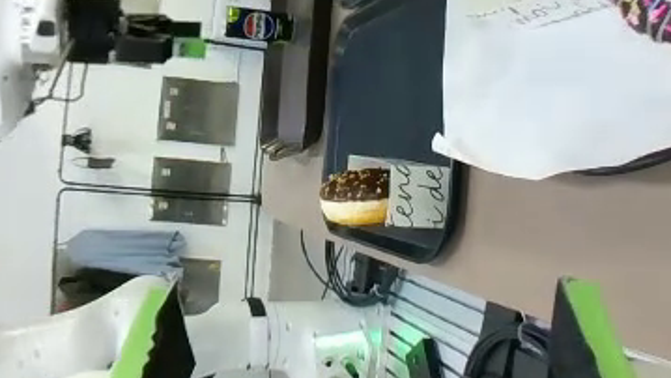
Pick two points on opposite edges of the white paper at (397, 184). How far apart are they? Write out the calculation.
Actual size ≈ 5.3 cm
Opposite edges: (393, 225), (400, 161)
Size in pixels = √((400 − 393)² + (225 − 161)²) = 64 px
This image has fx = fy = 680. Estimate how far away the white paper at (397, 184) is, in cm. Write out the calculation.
Distance from the camera = focal length × actual size ÷ size in pixels = 680 × 5.3 ÷ 64 = 56.3 cm
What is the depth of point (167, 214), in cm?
403.1
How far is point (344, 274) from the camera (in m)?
1.065
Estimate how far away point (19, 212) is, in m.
3.742
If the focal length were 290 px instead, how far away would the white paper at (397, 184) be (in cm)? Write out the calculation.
Distance from the camera = focal length × actual size ÷ size in pixels = 290 × 5.3 ÷ 64 = 24.0 cm
